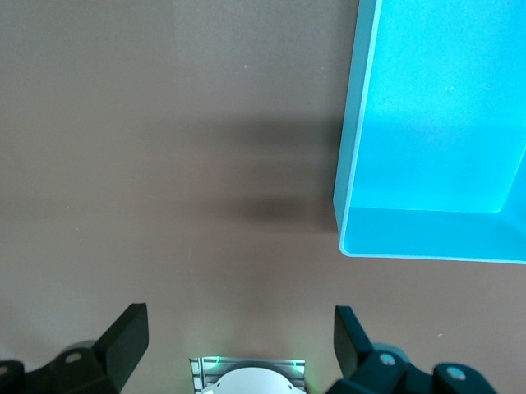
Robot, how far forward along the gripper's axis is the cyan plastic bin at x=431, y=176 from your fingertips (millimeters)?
236mm.
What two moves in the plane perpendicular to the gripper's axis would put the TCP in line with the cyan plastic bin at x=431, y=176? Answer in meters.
Right by 0.220m, up by 0.060m.
